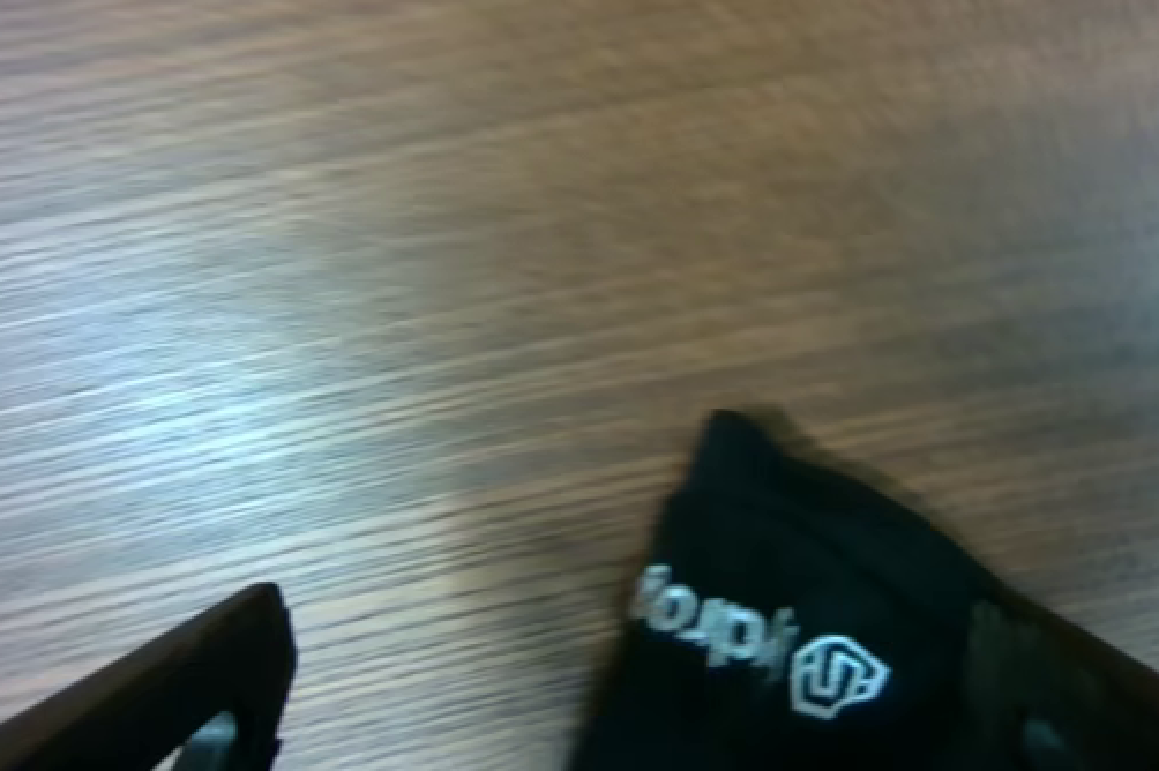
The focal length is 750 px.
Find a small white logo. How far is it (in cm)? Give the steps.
Pixel: (836, 675)
Edges: (791, 693), (870, 656)
Apparent span = √((870 - 791)² + (693 - 656)²) = 87 px
True span ≈ 1.6 cm
Depth = focal length · true span / apparent span = 750 · 1.6 / 87 = 13.8 cm
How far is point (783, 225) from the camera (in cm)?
14.4
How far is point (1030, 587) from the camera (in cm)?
14.5
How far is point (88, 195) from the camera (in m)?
0.138
